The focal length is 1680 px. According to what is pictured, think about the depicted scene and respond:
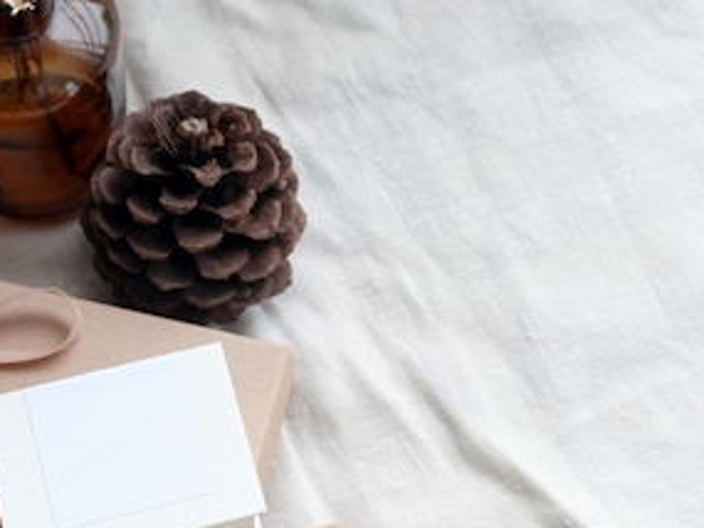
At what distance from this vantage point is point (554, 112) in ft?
3.31

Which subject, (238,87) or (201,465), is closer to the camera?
(201,465)

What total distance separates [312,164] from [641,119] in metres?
0.20

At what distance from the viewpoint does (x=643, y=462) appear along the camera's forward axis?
933 millimetres

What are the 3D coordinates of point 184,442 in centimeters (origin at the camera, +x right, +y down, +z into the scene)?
(-8, 9, 83)

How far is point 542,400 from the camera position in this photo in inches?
37.2

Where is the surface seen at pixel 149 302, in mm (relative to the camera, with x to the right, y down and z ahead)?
(-109, 21, 905)

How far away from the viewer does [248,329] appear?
0.95 meters

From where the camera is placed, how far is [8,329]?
0.88 meters

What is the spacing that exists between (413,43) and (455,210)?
0.37 ft

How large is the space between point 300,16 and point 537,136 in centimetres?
16

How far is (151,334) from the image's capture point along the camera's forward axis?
884 mm

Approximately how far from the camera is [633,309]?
966mm

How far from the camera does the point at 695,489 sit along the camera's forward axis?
3.05ft

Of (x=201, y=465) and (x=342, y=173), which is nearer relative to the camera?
(x=201, y=465)

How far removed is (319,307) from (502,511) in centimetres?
16

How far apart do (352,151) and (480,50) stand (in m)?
0.10

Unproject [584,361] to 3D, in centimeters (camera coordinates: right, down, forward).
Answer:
(13, 6, 95)

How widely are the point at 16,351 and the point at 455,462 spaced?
0.25m

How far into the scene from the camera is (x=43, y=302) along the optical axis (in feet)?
2.90
